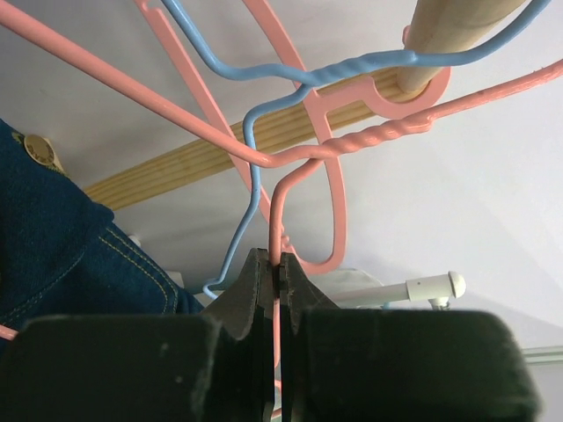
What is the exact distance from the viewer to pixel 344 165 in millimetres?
522

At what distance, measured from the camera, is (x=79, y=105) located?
485mm

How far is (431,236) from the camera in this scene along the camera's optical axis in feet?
1.994

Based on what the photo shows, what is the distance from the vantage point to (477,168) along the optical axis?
0.504m

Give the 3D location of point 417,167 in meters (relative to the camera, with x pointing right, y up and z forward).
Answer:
(0.201, 0.068, 0.513)

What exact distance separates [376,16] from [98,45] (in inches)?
13.22

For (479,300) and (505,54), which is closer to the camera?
(505,54)

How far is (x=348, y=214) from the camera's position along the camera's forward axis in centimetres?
58.8

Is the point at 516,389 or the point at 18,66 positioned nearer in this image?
the point at 516,389

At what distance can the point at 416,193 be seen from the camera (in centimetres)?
54.7

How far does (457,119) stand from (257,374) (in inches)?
19.05

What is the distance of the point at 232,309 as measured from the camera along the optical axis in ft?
0.266

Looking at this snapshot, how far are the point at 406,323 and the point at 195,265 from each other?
0.728 m

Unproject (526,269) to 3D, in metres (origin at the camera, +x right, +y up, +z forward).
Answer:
(0.464, -0.108, 0.649)

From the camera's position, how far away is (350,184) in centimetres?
54.4

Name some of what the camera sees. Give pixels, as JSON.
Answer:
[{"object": "pink wire", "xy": [274, 211]}, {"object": "rod", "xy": [457, 21]}, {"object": "denim garment", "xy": [52, 246]}]

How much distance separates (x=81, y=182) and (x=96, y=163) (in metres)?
0.055

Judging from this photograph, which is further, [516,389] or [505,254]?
[505,254]
